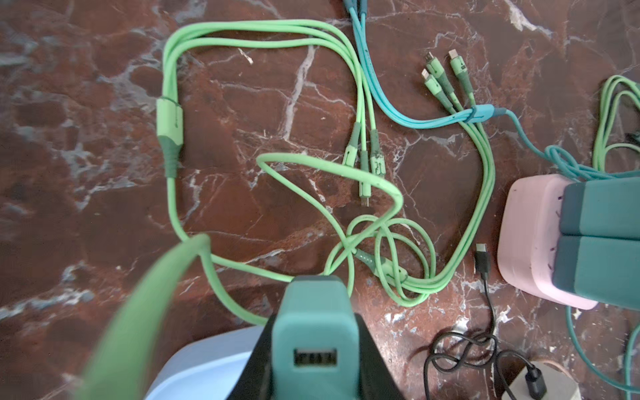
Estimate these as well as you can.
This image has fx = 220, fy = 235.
> depth of pixel x=55, y=381
I need it in inches. Tell me briefly.
Looking through the camera, pixel x=55, y=381 is about 4.5in away.
> Is pixel x=421, y=299 nearer the camera than pixel x=239, y=325, or is it the reverse? Use a full sentence.
Weighing pixel x=421, y=299 against pixel x=239, y=325 for camera distance, the nearer is pixel x=239, y=325.
> Say whether pixel x=71, y=367 is located less than 2.9in from the camera that shot this. Answer yes or no.
no
> What's the range from the camera to pixel x=421, y=157 in inches? Tell me briefly.
Measured from the camera, pixel x=421, y=157 is 7.4in away.
> How long would a straight line from pixel x=421, y=299 to pixel x=576, y=304 be in inches? Tell me briefly.
Taking depth into account, pixel x=421, y=299 and pixel x=576, y=304 are 5.6in apart.
